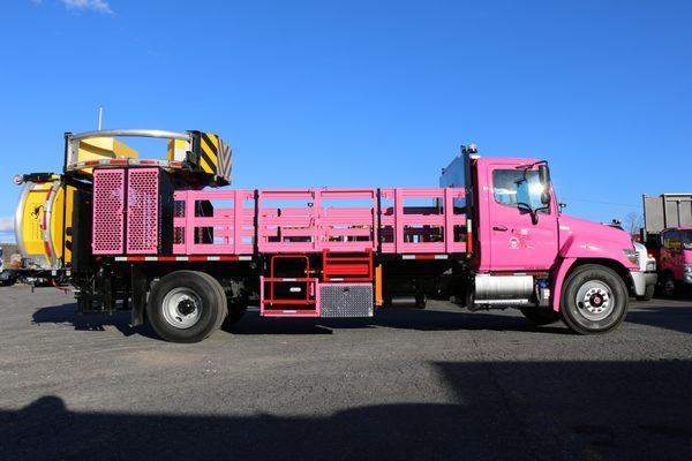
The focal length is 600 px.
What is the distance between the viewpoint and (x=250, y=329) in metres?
11.7

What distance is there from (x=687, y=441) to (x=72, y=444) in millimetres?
4640

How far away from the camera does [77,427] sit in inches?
197

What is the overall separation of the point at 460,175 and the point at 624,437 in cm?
629

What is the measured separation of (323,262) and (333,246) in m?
0.31

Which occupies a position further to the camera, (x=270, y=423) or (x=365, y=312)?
(x=365, y=312)

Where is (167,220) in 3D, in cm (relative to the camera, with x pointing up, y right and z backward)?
(16, -293, -979)

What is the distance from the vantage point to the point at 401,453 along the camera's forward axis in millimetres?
4250

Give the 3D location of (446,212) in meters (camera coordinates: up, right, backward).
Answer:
(0.29, 1.63, -9.64)

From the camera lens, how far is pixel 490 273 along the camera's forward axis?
987cm

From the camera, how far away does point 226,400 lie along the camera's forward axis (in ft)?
19.0

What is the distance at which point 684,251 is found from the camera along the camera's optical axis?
60.4 feet

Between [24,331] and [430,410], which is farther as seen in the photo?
[24,331]

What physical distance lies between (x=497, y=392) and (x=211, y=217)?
5.83m

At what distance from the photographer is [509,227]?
979 cm

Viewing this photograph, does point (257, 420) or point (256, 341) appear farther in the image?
point (256, 341)

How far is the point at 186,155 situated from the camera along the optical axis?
34.7ft

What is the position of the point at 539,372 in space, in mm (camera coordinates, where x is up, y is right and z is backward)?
(-1623, 2202, -6785)

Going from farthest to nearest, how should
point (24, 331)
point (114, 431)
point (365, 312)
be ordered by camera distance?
point (24, 331) → point (365, 312) → point (114, 431)

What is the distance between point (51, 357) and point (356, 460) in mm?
5966

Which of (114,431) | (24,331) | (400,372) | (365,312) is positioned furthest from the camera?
(24,331)

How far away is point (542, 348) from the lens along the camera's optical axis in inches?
334

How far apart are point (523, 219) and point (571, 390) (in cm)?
428
